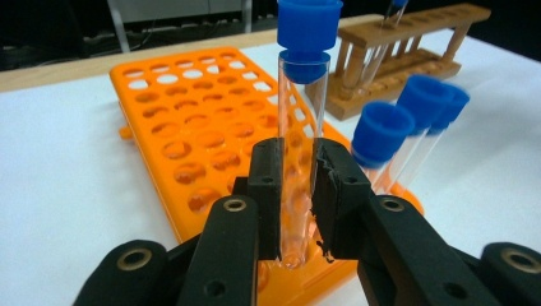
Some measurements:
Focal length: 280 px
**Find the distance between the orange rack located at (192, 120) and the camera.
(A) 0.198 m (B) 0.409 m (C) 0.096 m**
(A) 0.198 m

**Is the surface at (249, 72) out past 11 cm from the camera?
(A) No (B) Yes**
(B) Yes

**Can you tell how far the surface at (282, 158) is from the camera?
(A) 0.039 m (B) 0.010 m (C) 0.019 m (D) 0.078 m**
(D) 0.078 m

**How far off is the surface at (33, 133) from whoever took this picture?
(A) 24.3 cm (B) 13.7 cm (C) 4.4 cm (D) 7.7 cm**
(A) 24.3 cm

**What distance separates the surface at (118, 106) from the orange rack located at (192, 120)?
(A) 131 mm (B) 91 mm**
(A) 131 mm

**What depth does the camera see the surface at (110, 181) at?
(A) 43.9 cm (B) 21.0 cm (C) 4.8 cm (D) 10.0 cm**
(B) 21.0 cm

